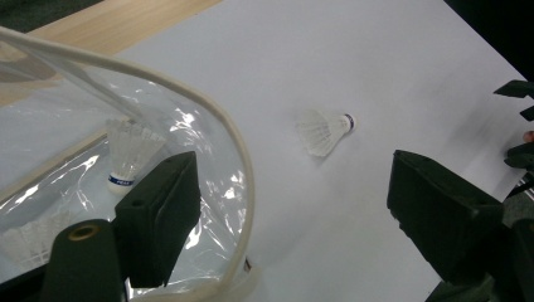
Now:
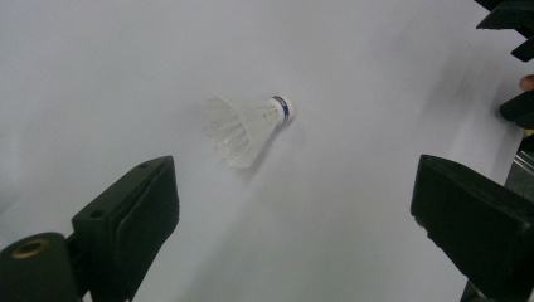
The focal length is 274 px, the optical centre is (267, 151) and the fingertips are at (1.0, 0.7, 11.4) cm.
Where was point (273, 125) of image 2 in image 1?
[342, 132]
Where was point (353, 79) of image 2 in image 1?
[400, 111]
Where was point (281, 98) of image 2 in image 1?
[350, 116]
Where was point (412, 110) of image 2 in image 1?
[439, 140]
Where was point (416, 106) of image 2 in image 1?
[442, 137]
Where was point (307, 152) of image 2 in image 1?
[360, 155]
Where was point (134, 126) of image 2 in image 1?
[252, 117]
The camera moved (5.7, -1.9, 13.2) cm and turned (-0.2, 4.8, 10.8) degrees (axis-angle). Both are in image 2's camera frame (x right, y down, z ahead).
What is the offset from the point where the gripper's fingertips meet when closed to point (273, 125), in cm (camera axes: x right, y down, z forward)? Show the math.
In image 1: (342, 132)
Lens distortion: small
With the camera's turn undone = (342, 132) rotated by (0.2, -4.8, -10.8) degrees = (313, 120)
Disparity in x = 313 - 273 = 40 px
Pixels from centre = 313 - 267 = 46 px
Depth = (focal length * move right - pixels from centre * move ahead) / disparity = (274 * 5.7 - 46 * 13.2) / 40 = (1561.8 - 607.2) / 40 = 954.6 / 40 = 23.9 cm
Right of the camera = (x - centre x) * depth / focal length = (273 - 267) * 23.9 / 274 = 0.5 cm
Down from the camera = (y - centre y) * depth / focal length = (125 - 151) * 23.9 / 274 = -2.3 cm
From the fingertips = (right, down, depth) - fingertips = (0.5, -2.3, 23.9) - (1.0, 0.7, 11.4) = (-0.5, -3.0, 12.5) cm
Would closing now pinch that exact spot? no
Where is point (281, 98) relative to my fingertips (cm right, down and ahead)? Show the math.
In image 1: (350, 116)
Lens distortion: small
With the camera's turn undone = (350, 116) rotated by (0.2, -4.8, -10.8) degrees = (318, 103)
Disparity in x = 318 - 281 = 37 px
Pixels from centre = 318 - 267 = 51 px
Depth = (focal length * move right - pixels from centre * move ahead) / disparity = (274 * 5.7 - 51 * 13.2) / 37 = (1561.8 - 673.2) / 37 = 888.6 / 37 = 24.0 cm
Right of the camera = (x - centre x) * depth / focal length = (281 - 267) * 24.0 / 274 = 1.2 cm
Down from the camera = (y - centre y) * depth / focal length = (98 - 151) * 24.0 / 274 = -4.6 cm
From the fingertips = (right, down, depth) - fingertips = (1.2, -4.6, 24.0) - (1.0, 0.7, 11.4) = (0.2, -5.3, 12.6) cm
Would closing now pinch that exact spot? no
